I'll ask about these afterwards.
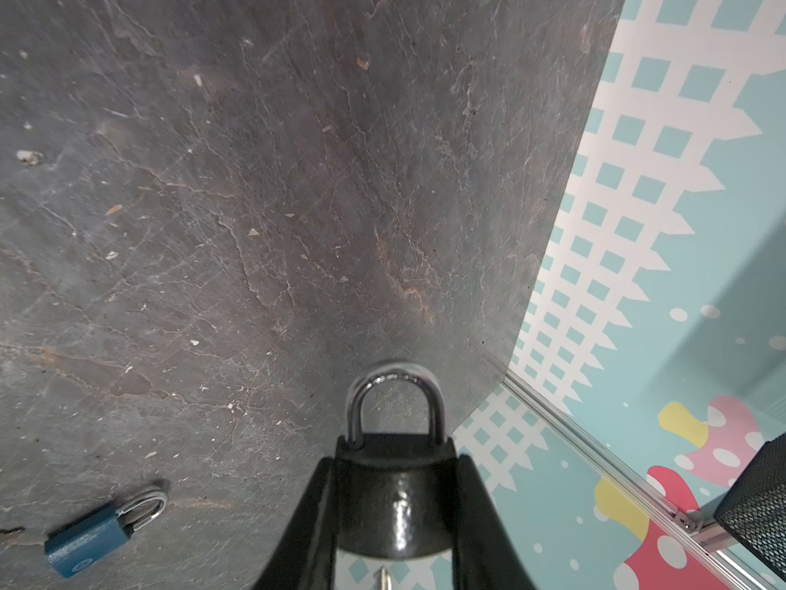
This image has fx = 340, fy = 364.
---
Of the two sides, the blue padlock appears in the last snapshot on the left.
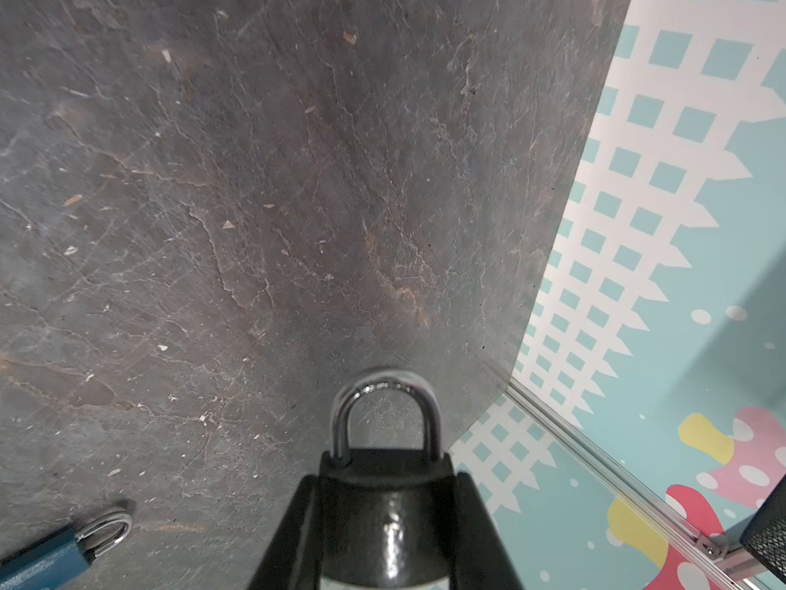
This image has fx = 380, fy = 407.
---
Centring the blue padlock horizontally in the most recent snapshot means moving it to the right.
